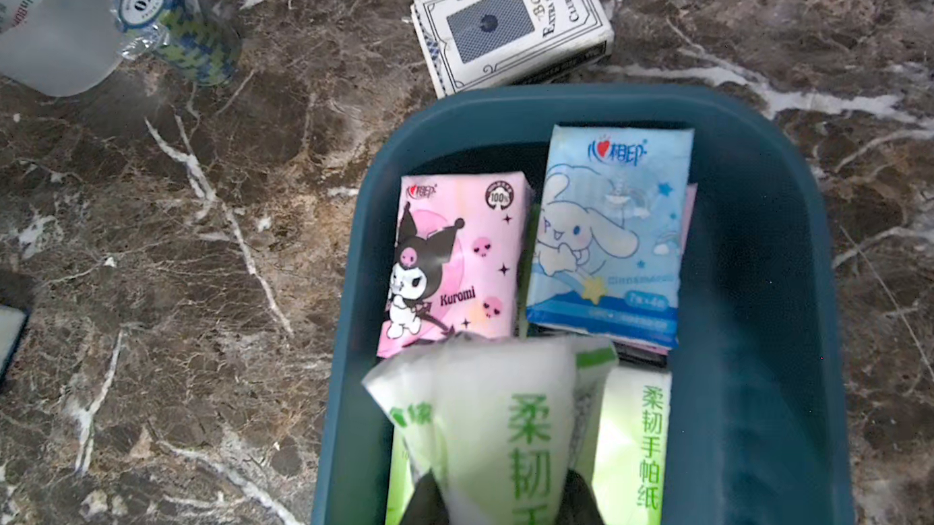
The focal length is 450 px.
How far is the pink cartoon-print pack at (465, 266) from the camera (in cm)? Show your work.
Real size ≈ 5.0 cm
Edges: (394, 257), (517, 273)
Apparent size = √((517 - 394)² + (273 - 257)²) = 124 px
Depth = focal length × real size / apparent size = 450 × 5.0 / 124 = 18.1 cm
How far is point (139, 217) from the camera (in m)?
0.28
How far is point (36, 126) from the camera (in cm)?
30.4
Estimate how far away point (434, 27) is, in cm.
24.3
